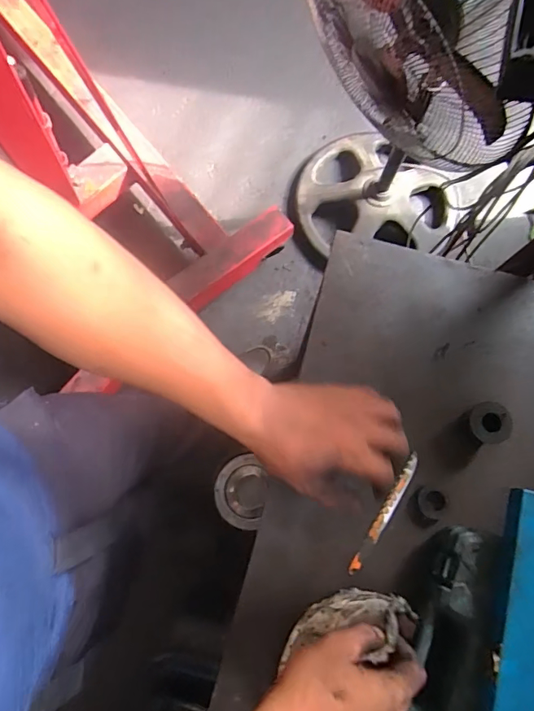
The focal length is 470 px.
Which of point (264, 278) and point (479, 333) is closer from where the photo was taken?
point (479, 333)

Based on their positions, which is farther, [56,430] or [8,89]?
[8,89]

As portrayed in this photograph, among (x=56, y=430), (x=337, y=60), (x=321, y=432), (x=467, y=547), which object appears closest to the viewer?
(x=321, y=432)

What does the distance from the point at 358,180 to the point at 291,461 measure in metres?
1.217

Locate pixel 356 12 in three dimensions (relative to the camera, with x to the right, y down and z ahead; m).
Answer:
(0.136, -0.524, 0.721)

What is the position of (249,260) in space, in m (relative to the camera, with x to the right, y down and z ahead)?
(-0.047, -0.255, 1.271)

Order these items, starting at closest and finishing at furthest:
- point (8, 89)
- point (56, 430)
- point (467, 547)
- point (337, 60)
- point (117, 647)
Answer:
point (467, 547)
point (56, 430)
point (8, 89)
point (337, 60)
point (117, 647)

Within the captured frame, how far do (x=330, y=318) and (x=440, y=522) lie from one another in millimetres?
272

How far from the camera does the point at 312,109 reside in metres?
1.613

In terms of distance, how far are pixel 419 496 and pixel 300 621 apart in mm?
190

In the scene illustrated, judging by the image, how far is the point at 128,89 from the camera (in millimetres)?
1574

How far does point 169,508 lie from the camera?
52.17 inches

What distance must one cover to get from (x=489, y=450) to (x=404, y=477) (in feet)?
0.355

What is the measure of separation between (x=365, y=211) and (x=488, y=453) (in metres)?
1.037

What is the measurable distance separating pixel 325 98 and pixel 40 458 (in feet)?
5.135

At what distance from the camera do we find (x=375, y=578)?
0.523m

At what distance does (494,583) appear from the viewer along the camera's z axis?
18.65 inches

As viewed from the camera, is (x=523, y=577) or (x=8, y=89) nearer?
(x=523, y=577)

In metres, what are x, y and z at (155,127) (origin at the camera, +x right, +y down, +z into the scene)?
(-0.374, -0.768, 1.589)

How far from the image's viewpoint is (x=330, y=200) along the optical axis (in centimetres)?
145.4

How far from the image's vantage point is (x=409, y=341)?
596mm

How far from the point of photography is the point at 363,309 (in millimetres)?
606

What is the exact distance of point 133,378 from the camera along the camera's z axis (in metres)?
0.364
